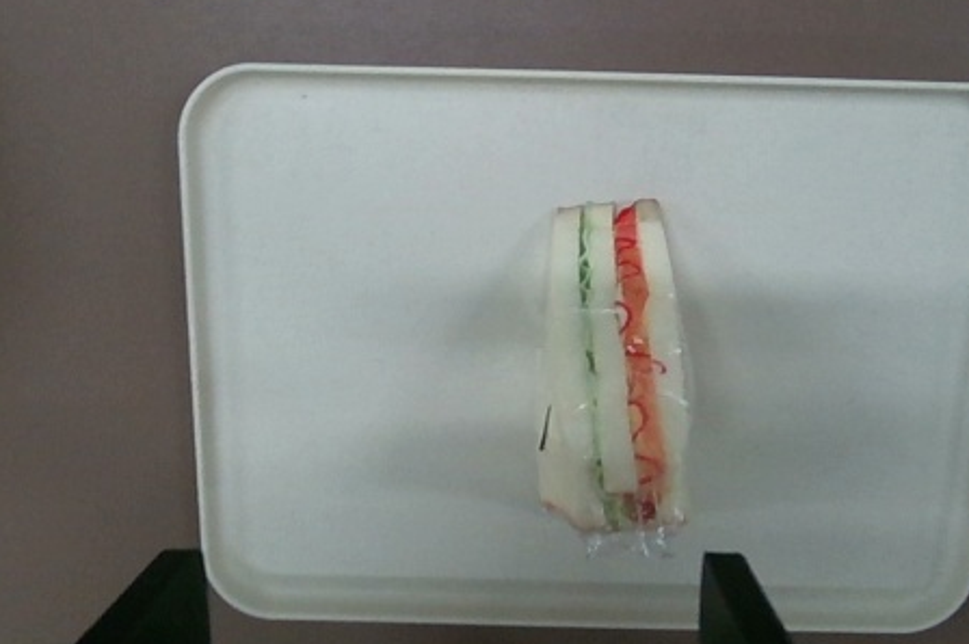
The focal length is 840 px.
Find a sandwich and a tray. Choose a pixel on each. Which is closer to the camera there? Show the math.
Sandwich: at (613, 368), depth ~ 32.9 cm
Tray: at (344, 197), depth ~ 38.2 cm
Compare the depths: 32.9 < 38.2
Closer to the camera: sandwich
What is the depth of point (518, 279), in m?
0.389
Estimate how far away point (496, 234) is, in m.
0.385
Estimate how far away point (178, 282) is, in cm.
39.1
